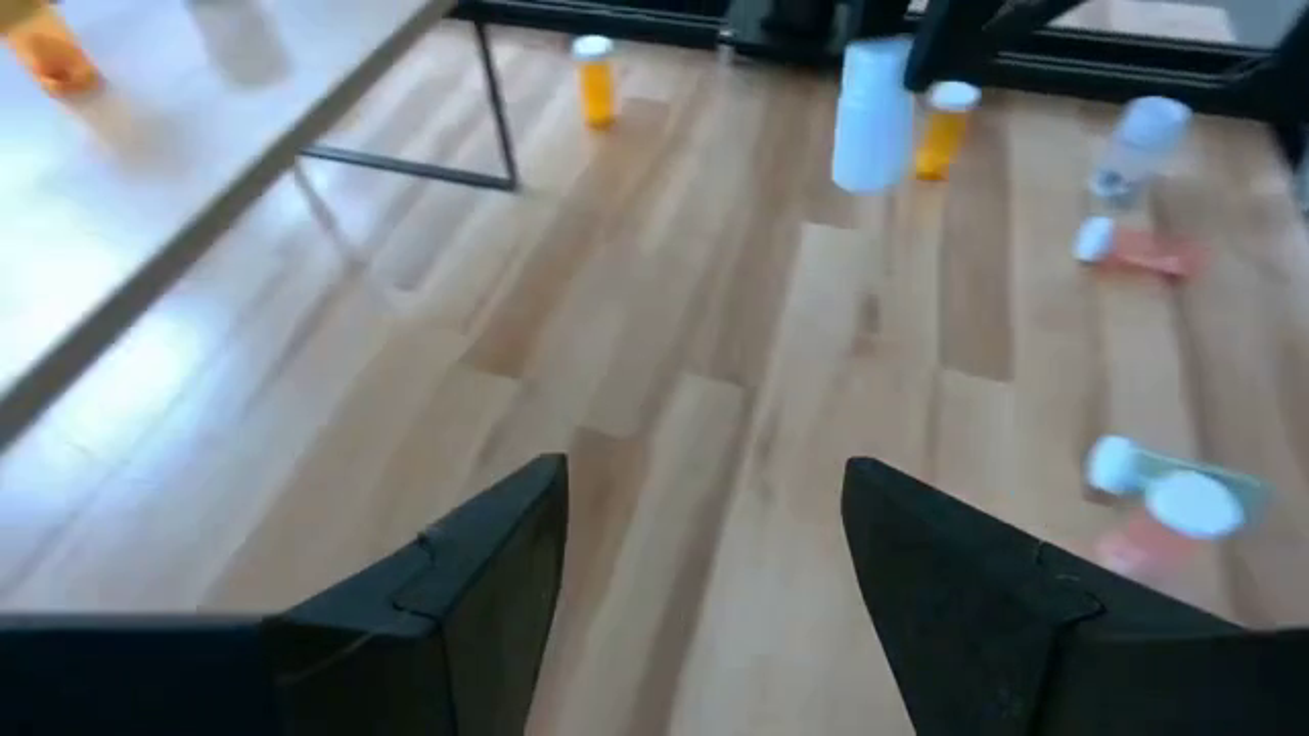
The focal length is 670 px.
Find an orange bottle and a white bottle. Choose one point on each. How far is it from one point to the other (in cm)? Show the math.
Orange bottle: at (37, 37), depth ~ 28.2 cm
White bottle: at (874, 105), depth ~ 30.1 cm
Gap across the image ~ 36.5 cm
Depth gap = 30.1 - 28.2 = 1.9 cm
Distance = sqrt(gap across the image**2 + depth gap**2) = sqrt(36.5**2 + 1.9**2) = 36.5 cm
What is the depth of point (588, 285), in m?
0.415
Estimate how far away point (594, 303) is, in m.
0.406
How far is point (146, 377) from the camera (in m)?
0.383
